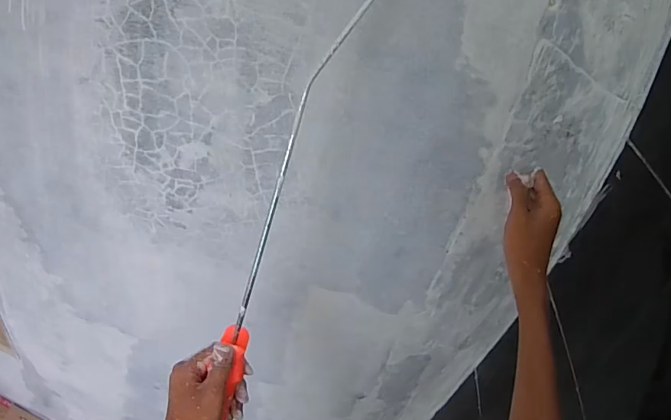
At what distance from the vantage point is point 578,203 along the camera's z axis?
0.60 metres

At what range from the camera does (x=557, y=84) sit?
497 millimetres

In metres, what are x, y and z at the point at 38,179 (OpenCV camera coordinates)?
(-0.474, -0.033, 0.647)

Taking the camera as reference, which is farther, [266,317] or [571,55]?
[266,317]

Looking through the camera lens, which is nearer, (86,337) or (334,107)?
(334,107)

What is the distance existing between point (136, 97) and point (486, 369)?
721 mm

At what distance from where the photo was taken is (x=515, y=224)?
46.2cm

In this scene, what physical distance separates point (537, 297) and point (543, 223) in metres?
0.08

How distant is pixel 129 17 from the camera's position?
1.551ft

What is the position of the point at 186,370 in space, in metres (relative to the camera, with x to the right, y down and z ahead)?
(-0.135, 0.157, 0.414)

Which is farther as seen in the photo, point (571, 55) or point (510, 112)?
point (510, 112)

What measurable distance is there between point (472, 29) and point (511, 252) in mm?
239

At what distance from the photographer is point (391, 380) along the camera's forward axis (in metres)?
0.88

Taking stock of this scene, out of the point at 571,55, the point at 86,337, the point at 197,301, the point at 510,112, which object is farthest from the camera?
the point at 86,337

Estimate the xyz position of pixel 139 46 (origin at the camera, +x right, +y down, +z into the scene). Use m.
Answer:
(-0.231, -0.189, 0.496)

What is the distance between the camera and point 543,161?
0.56 meters

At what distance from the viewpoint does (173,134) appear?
0.57m

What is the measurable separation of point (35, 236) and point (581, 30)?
0.91 metres

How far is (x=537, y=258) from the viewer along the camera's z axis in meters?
0.46

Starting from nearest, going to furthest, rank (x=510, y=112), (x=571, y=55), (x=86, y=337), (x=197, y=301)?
1. (x=571, y=55)
2. (x=510, y=112)
3. (x=197, y=301)
4. (x=86, y=337)

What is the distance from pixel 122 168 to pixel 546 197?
54.4 cm

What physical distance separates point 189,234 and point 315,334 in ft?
0.94

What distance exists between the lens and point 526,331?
1.509 feet
